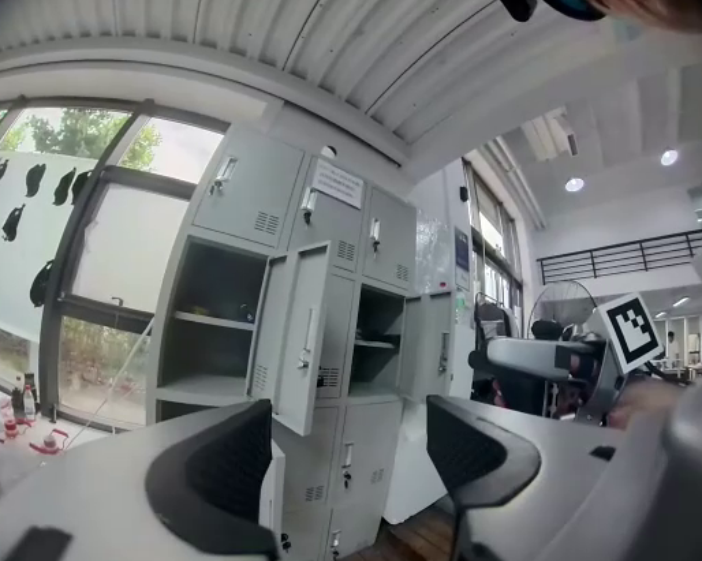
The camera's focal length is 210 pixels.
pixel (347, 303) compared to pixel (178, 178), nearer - pixel (347, 303)
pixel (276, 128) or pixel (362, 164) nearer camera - pixel (276, 128)
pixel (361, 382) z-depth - 0.951 m
